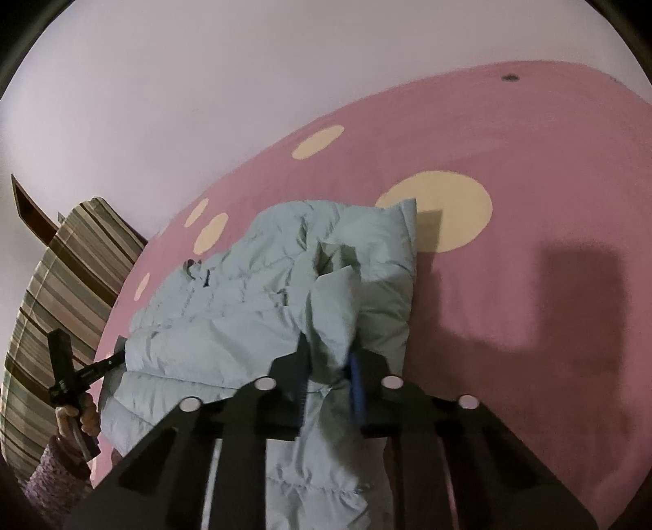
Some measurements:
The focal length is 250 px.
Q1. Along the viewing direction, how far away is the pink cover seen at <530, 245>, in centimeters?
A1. 12.9

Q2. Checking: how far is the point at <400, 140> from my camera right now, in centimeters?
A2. 27.0

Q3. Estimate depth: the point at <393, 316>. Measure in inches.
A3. 5.4

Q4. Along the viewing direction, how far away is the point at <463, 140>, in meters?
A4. 0.215

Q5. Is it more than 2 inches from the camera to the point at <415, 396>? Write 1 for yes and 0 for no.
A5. 1

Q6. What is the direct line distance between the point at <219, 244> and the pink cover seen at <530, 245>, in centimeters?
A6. 41.1

